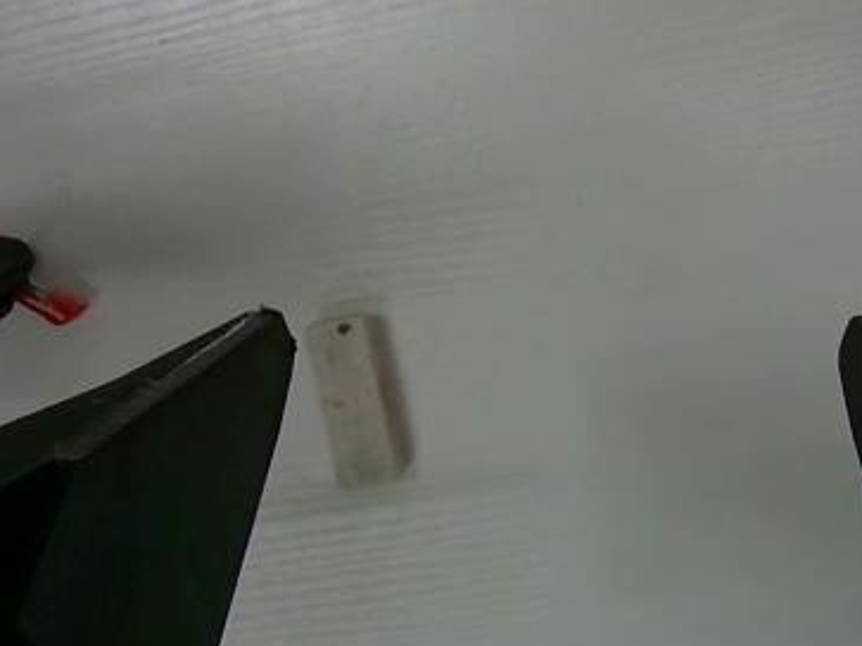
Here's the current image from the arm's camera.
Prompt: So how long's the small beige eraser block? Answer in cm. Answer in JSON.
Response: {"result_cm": 5.4}

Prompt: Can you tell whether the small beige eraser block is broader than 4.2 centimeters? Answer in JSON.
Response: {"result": false}

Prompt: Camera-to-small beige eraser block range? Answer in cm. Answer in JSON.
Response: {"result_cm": 29.0}

